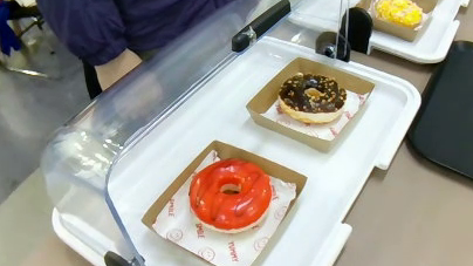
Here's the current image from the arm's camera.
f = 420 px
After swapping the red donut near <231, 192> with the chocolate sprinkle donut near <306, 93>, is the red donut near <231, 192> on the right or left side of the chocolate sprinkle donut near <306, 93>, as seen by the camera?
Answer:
right
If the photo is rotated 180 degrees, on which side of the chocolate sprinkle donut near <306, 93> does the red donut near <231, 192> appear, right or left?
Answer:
right
